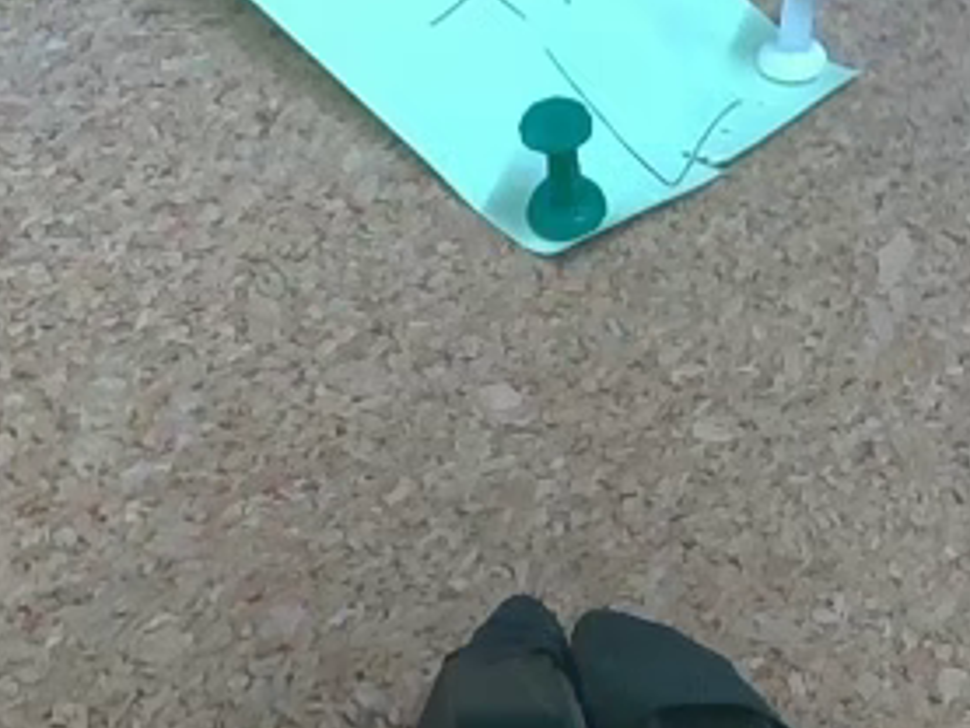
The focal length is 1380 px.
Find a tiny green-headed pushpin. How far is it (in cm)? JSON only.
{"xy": [565, 204], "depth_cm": 13.3}
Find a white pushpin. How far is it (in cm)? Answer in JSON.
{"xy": [789, 61], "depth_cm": 15.4}
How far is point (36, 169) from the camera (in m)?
0.134
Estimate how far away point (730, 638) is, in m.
0.110
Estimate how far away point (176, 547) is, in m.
0.110
